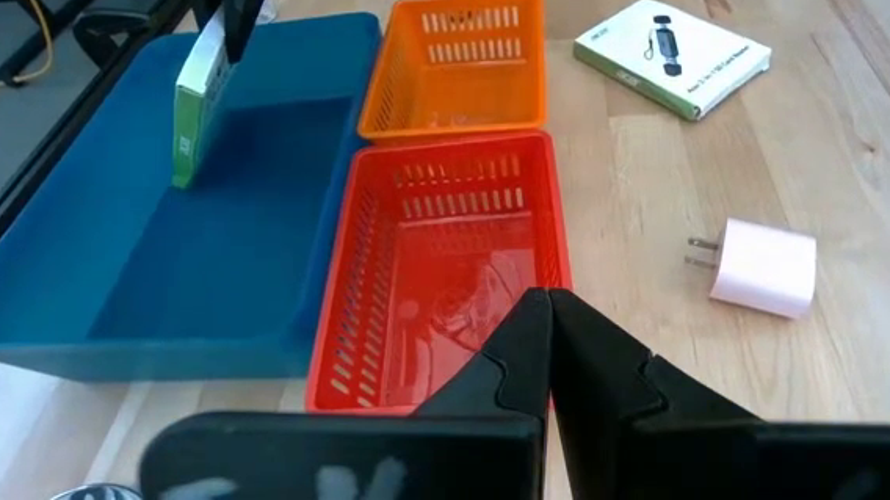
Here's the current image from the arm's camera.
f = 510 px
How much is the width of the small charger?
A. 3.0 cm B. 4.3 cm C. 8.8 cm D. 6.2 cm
B
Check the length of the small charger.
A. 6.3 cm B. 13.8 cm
A
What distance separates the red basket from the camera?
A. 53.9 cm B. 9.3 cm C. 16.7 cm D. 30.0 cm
D
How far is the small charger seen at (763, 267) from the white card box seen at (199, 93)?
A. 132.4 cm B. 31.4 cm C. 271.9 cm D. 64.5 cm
B
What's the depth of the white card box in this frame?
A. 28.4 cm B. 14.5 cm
A
